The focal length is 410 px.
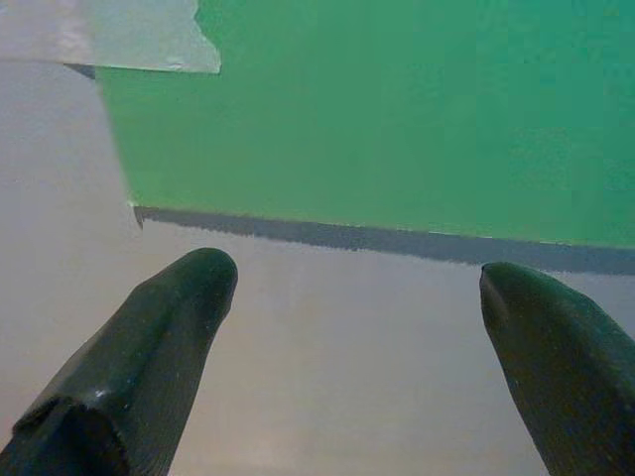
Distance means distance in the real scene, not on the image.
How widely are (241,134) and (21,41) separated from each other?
107mm

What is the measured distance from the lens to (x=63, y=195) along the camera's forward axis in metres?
0.246

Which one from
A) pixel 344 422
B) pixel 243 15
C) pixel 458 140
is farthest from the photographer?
pixel 344 422

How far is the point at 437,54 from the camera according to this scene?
0.180 m

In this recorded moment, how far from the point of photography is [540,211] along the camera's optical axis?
235mm

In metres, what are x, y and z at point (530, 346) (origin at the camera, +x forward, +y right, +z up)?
(0.079, 0.042, -0.022)

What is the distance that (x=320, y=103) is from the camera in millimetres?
197

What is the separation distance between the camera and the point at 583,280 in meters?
0.277

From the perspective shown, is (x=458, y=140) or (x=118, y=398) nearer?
(x=118, y=398)

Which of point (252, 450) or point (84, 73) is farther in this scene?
point (252, 450)

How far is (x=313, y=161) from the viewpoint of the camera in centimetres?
21.9

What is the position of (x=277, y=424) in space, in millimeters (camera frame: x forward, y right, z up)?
(455, -49, -213)

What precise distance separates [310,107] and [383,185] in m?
0.061

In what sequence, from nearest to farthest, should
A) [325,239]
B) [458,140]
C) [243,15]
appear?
[243,15]
[458,140]
[325,239]

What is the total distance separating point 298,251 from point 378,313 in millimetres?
89

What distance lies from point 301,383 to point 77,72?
311 millimetres

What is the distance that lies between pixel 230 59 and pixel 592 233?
0.230 meters

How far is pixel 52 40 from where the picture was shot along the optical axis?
0.185 meters

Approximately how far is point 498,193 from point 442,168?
1.52 inches

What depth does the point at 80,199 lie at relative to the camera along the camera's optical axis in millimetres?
248

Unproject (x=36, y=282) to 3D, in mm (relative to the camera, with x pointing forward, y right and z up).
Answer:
(304, -216, -34)

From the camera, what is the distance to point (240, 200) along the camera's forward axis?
0.241 m

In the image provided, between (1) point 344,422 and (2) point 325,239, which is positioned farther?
(1) point 344,422
